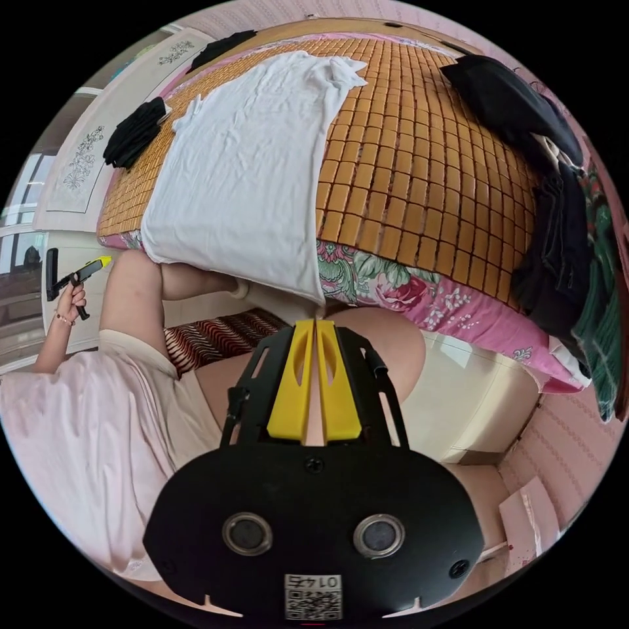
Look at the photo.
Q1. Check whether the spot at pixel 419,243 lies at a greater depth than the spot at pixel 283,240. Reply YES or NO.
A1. NO

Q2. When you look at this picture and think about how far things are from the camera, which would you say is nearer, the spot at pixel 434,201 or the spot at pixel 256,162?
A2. The spot at pixel 434,201

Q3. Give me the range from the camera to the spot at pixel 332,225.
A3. About 195mm

